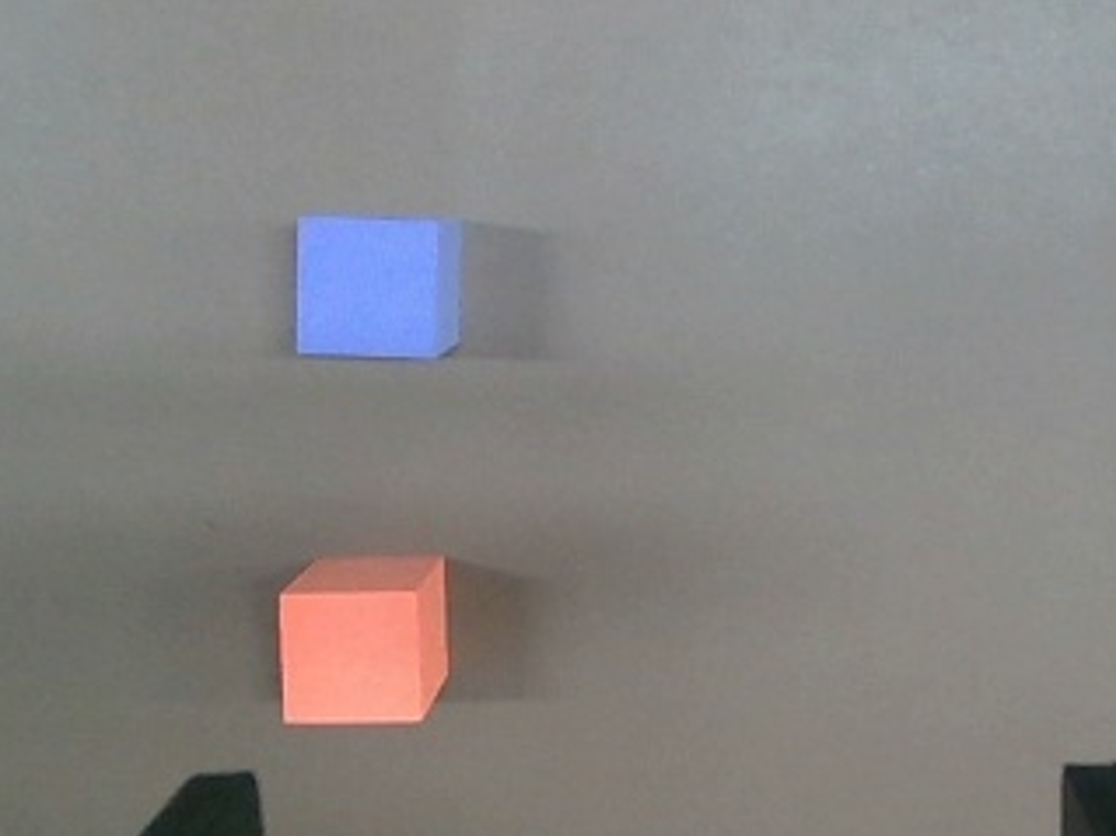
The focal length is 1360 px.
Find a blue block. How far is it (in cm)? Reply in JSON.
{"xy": [376, 278], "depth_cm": 58.2}
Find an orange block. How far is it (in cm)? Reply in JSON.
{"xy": [362, 617], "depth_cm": 60.2}
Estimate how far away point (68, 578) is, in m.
0.659
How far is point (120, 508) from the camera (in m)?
0.656
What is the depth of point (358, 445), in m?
0.655
